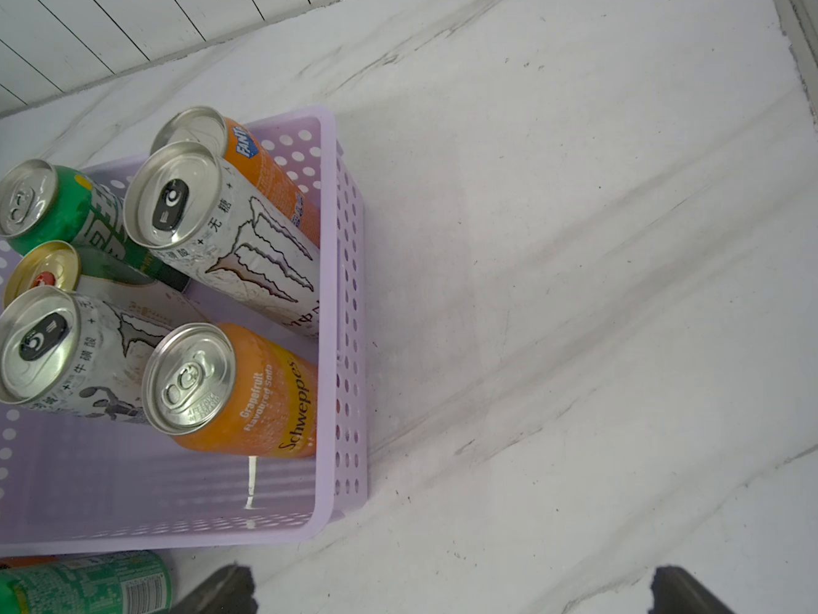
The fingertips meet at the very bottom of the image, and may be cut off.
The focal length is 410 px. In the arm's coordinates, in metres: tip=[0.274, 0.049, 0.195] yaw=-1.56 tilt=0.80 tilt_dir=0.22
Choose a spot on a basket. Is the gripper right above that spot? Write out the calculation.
Basket: pixel (324, 304)
Going straight down, the gripper lands at: (512, 531)
Offset right in the picture ≈ -0.097 m
Offset up in the picture ≈ 0.116 m
Picture right, in the arm's axes = (cos(yaw), sin(yaw)) = (cos(-1.56), sin(-1.56)) = (0.011, -1.000)
Picture up, in the arm's axes = (-sin(yaw), cos(yaw)) = (1.000, 0.011)
Move = offset right × picture right + offset up × picture up = -0.097 × (0.011, -1.000) + 0.116 × (1.000, 0.011) = (0.115, 0.098) m
New position = tip + move = (0.274, 0.049) + (0.115, 0.098) = (0.389, 0.147) m
Length of the move = √(0.115² + 0.098²) = 0.151 m
Lined up (within 0.02 m)? 0.151 ≥ 0.02, so no
